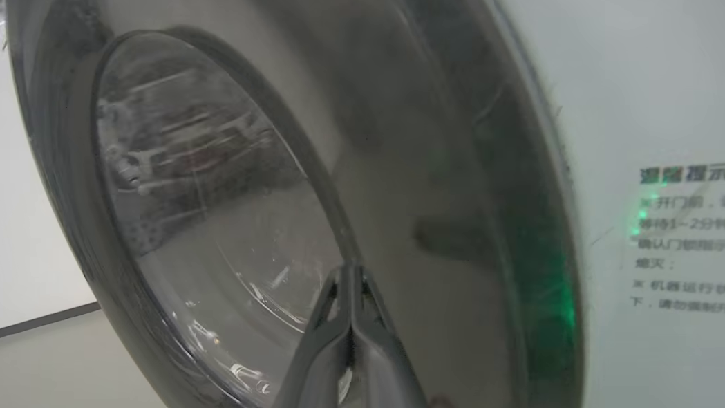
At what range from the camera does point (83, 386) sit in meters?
0.765

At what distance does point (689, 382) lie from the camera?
93mm

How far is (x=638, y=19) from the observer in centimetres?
7.6

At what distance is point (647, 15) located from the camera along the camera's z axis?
0.075 m

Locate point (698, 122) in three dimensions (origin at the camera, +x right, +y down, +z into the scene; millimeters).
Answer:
(73, -18, 77)

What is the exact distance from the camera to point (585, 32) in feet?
0.281

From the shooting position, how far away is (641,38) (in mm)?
77

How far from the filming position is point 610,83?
85 mm

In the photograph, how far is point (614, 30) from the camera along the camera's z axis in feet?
0.263

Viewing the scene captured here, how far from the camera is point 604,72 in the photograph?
8.5cm

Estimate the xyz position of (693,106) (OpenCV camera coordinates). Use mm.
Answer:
(72, -21, 77)
